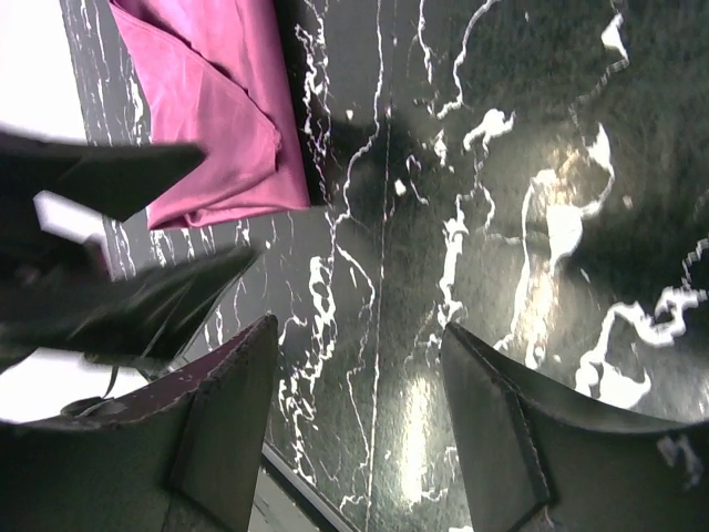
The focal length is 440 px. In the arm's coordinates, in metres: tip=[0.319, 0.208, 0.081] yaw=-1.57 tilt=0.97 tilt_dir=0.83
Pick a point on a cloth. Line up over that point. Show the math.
Cloth: pixel (207, 55)
Going straight down, the gripper lands at: (469, 284)
Offset right in the image ≈ -0.215 m
Offset up in the image ≈ 0.123 m
Image right, in the arm's axes = (cos(yaw), sin(yaw)) = (cos(-1.57), sin(-1.57)) = (0.001, -1.000)
Image up, in the arm's axes = (-sin(yaw), cos(yaw)) = (1.000, 0.001)
Move = offset right × image right + offset up × image up = -0.215 × (0.001, -1.000) + 0.123 × (1.000, 0.001) = (0.123, 0.215) m
Goal = tip + move = (0.319, 0.208) + (0.123, 0.215) = (0.442, 0.423) m
Distance to move = √(0.123² + 0.215²) = 0.248 m
Lined up before moving (within 0.02 m)? 0.248 ≥ 0.02, so no
